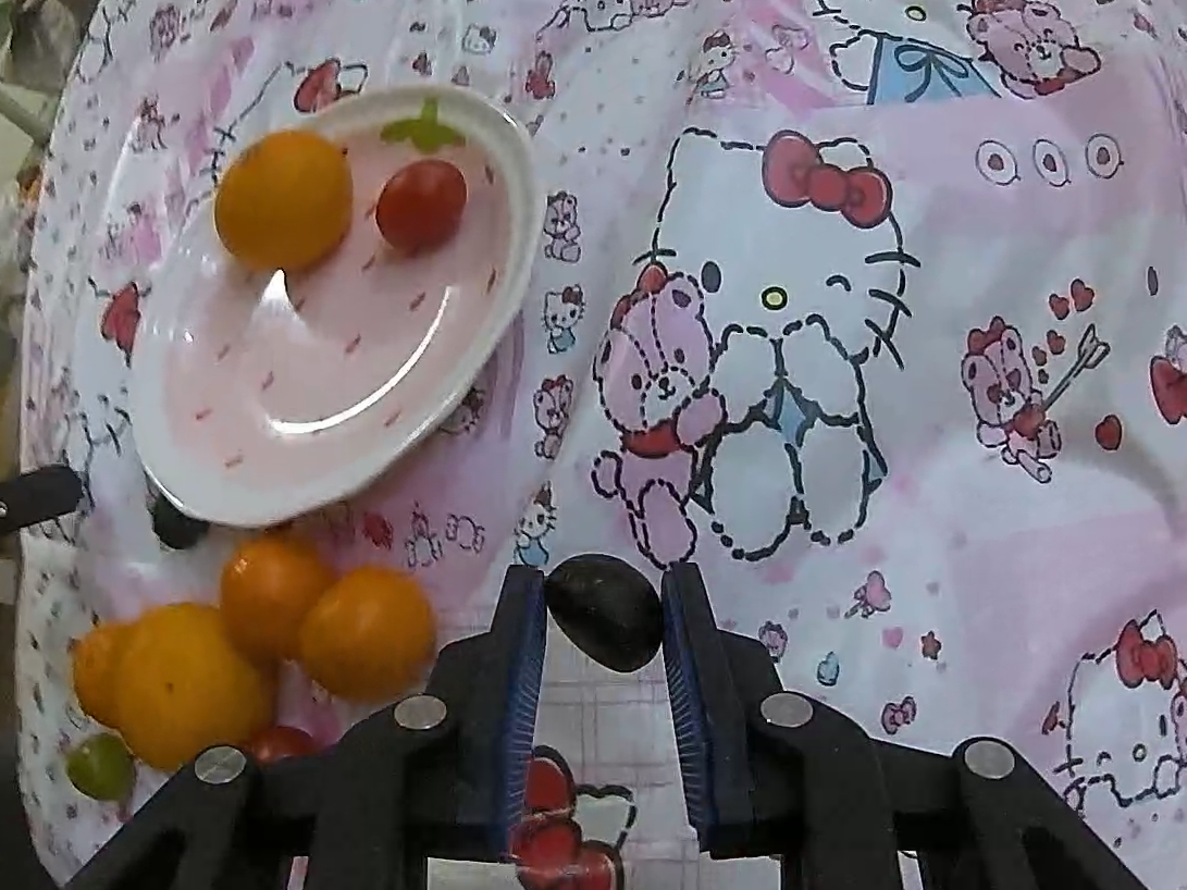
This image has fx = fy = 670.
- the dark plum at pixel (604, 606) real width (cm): 2.5
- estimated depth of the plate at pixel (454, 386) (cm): 19.4
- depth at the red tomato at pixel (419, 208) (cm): 23.7
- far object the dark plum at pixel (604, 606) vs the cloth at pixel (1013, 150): cloth
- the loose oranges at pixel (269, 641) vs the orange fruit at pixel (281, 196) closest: loose oranges
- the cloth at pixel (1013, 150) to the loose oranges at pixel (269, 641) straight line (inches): 11.5
